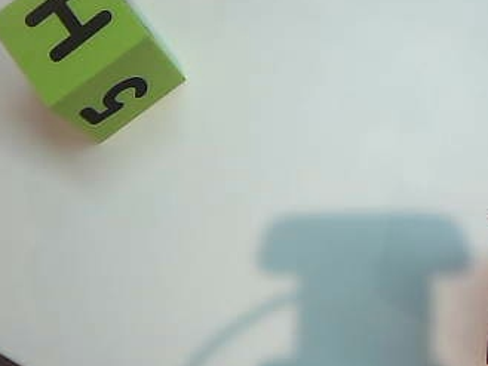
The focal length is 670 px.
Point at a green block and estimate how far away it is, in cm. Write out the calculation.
Position in the image: (80, 43)
Opposite edges: (34, 88), (135, 13)
Apparent size = sqrt((135 - 34)^2 + (88 - 13)^2) = 126 px
True size: about 5.1 cm
Distance from the camera = focal length * true size / apparent size = 670 * 5.1 / 126 = 27.1 cm
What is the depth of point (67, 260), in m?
0.314
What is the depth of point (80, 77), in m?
0.275
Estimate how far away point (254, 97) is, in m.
0.316
